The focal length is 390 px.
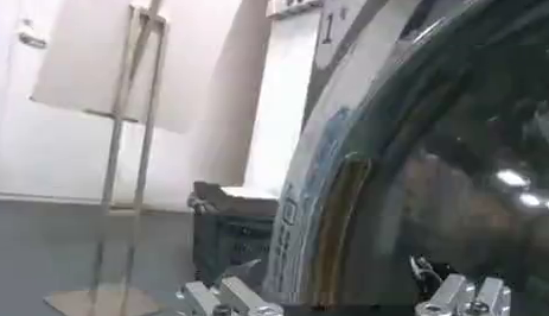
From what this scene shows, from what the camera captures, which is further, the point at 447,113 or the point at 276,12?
the point at 276,12

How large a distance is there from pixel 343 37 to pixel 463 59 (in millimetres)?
160

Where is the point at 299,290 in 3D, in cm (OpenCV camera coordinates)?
(2.2, 11.4, 33.4)

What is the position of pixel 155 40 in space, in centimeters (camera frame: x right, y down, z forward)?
(-38.8, -38.6, 137.6)

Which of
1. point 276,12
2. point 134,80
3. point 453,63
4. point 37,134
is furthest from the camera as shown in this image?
point 37,134

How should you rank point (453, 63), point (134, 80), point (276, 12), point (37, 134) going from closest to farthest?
point (453, 63) < point (134, 80) < point (276, 12) < point (37, 134)

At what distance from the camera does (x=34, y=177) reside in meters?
2.952

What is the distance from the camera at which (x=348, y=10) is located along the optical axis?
0.416m

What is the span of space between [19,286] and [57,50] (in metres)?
0.910

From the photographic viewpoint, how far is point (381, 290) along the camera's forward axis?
1.134 feet

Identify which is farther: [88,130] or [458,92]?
[88,130]

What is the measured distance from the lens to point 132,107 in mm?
1387

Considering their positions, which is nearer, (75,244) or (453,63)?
(453,63)

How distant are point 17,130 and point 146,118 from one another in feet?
6.390

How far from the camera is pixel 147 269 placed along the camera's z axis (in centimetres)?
200.2

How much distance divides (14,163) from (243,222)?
78.64 inches

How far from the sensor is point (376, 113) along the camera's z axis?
30.7cm

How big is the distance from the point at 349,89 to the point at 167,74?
120.4cm

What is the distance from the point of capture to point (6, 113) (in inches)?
111.59

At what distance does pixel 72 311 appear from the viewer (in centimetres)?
139.3

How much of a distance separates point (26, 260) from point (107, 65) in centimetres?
105.4

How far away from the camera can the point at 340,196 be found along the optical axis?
0.325m

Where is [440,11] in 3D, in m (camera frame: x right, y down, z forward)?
(0.118, -0.104, 0.270)
